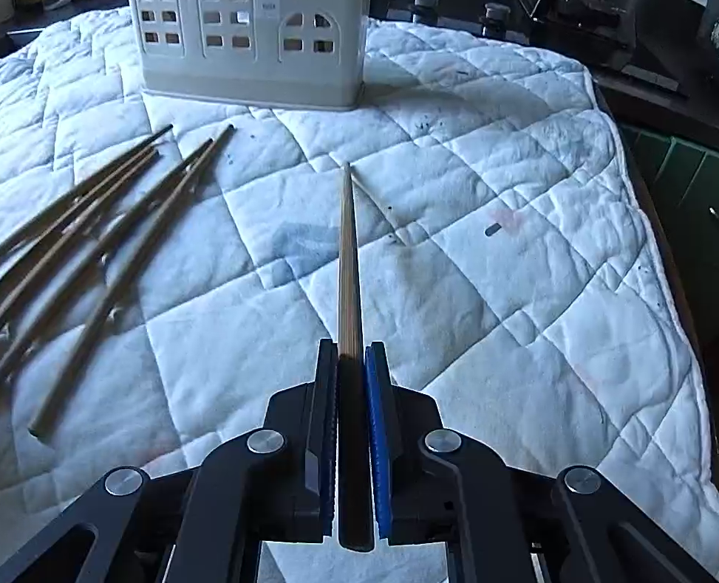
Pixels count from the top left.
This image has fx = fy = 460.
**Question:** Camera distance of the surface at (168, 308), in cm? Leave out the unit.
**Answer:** 20.3

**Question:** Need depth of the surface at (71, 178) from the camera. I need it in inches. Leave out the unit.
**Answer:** 10.1

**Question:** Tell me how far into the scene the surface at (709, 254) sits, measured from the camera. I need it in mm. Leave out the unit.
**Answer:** 626

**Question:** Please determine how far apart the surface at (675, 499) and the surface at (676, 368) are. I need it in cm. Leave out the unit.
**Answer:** 7.3

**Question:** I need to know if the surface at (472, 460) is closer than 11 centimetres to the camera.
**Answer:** yes

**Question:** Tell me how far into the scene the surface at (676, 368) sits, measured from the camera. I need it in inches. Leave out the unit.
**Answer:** 7.6

